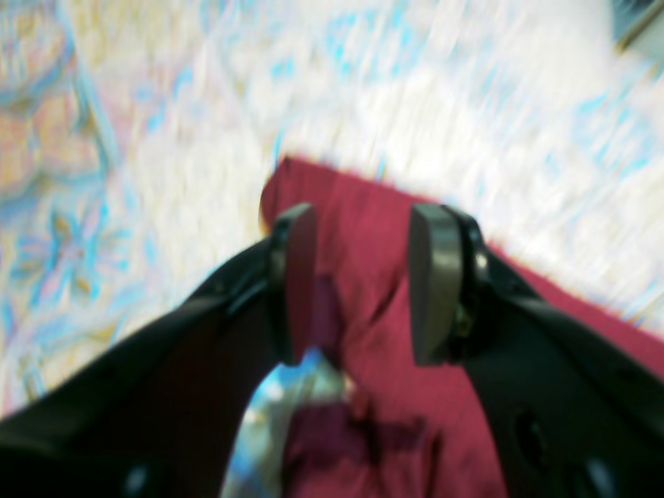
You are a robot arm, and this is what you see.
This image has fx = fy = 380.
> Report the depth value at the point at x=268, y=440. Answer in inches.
8.9 in
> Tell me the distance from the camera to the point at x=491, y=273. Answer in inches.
3.4 in
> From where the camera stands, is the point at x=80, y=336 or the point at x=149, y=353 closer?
The point at x=149, y=353
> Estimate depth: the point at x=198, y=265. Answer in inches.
10.3 in
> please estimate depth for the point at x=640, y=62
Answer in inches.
14.9 in
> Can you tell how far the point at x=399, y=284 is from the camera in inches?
10.1 in
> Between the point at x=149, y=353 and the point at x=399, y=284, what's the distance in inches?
8.1 in
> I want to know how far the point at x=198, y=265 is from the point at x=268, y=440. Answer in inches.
4.7 in
